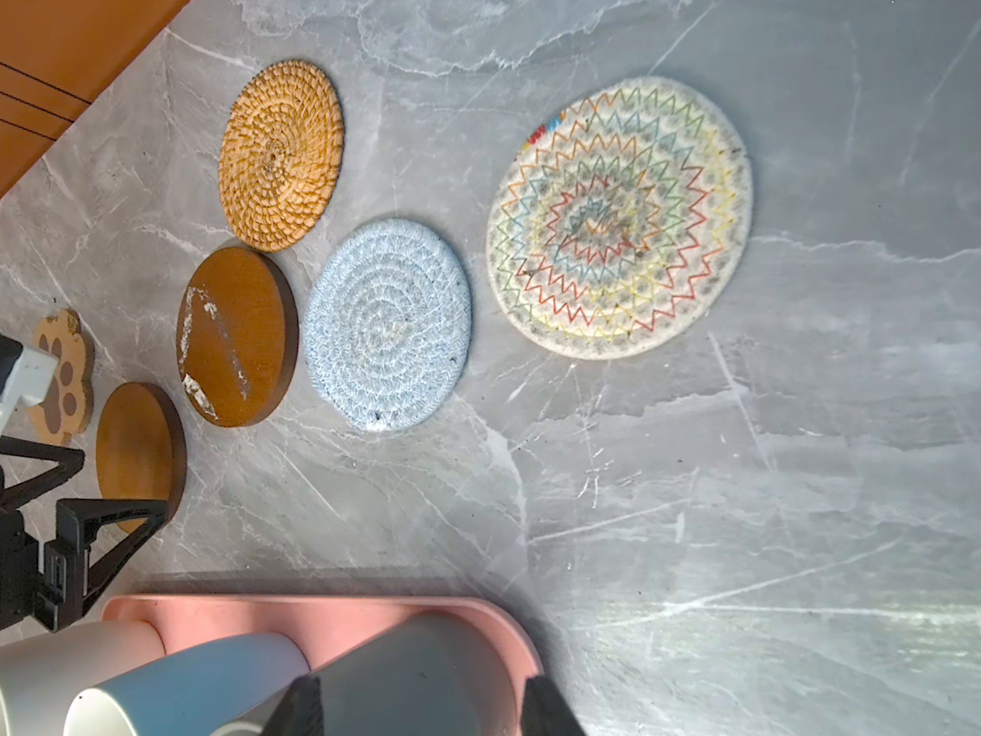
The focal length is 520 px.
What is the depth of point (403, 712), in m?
0.19
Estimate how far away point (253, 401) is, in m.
0.33
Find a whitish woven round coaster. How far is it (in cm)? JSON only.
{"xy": [621, 212], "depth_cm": 21.2}
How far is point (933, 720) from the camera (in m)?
0.17
